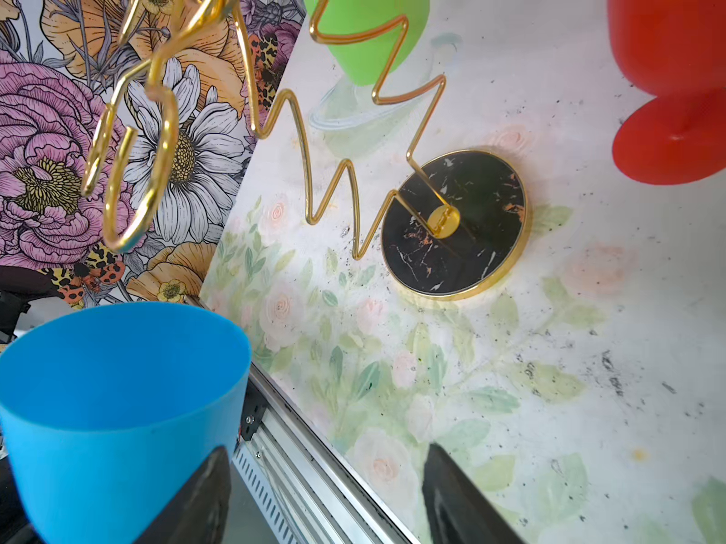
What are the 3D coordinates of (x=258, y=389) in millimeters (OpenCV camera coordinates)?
(-172, 181, 473)

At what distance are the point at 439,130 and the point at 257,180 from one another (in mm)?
396

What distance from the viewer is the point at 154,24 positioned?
0.540 metres

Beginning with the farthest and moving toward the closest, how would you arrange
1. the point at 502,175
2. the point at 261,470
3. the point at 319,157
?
the point at 319,157 → the point at 261,470 → the point at 502,175

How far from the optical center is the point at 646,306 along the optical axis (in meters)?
0.257

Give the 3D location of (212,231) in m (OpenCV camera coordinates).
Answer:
(-0.376, -0.091, 0.716)

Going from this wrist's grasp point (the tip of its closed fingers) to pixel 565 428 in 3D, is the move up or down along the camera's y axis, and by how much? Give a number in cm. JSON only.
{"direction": "down", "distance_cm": 6.3}

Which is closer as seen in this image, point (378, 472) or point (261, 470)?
point (378, 472)

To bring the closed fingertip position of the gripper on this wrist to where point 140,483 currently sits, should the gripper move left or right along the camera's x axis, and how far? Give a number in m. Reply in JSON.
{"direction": "left", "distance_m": 0.057}

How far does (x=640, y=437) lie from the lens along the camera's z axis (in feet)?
0.780

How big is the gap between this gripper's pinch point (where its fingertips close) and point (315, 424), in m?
0.340

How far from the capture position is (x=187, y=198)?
2.149 ft

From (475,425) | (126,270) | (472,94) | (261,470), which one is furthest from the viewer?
(126,270)

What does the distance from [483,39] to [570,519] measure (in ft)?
1.528

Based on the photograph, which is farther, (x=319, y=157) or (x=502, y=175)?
(x=319, y=157)

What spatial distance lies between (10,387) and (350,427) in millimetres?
330

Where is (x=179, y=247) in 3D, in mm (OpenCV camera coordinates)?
(-435, -53, 670)

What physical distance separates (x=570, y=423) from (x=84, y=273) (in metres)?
0.788

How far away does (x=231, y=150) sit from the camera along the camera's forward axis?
70.0cm

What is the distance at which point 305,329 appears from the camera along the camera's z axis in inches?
17.69

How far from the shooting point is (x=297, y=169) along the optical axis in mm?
564

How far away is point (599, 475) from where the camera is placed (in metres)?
0.243

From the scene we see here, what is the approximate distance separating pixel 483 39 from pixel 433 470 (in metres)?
0.463

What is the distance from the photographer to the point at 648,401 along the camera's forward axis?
0.791 feet

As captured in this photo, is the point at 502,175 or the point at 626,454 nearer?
the point at 626,454

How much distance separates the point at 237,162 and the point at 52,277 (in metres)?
0.435

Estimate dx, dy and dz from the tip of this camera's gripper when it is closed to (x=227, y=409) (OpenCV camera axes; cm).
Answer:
(-3.8, -0.7, 1.5)
